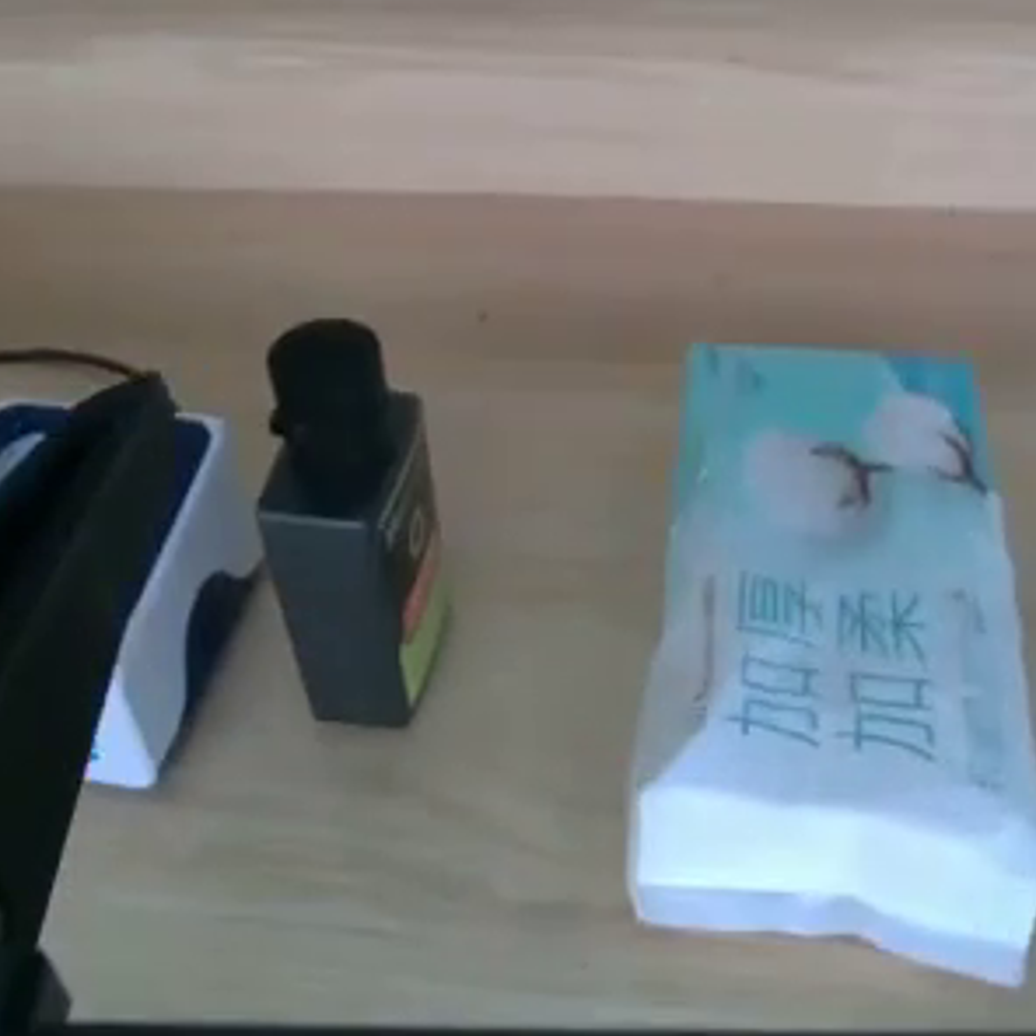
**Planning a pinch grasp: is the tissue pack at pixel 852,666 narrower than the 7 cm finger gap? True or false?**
false

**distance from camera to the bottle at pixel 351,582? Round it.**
About 34 cm from the camera.

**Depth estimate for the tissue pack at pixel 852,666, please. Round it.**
I'd estimate 33 cm.

